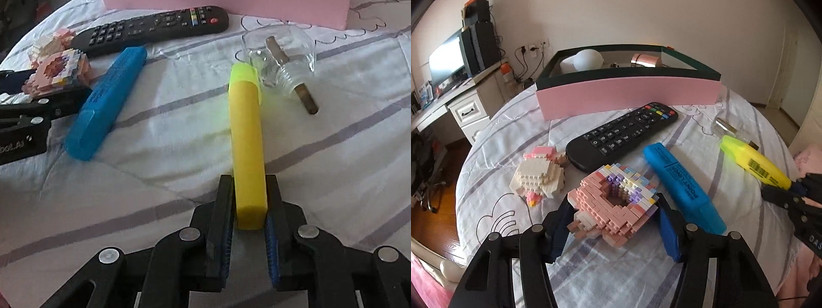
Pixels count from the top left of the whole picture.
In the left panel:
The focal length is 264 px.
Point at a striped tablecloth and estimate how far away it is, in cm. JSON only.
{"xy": [379, 124], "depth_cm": 14.3}
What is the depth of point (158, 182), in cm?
12.5
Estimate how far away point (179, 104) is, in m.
0.162
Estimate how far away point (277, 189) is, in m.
0.101
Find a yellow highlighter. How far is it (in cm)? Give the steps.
Location: (247, 132)
Edge pixels: (231, 146), (262, 144)
Apparent size = √((262 − 231)² + (146 − 144)²) = 31 px
Actual size ≈ 1.3 cm
Depth = focal length × actual size ÷ apparent size = 264 × 1.3 ÷ 31 = 11.1 cm
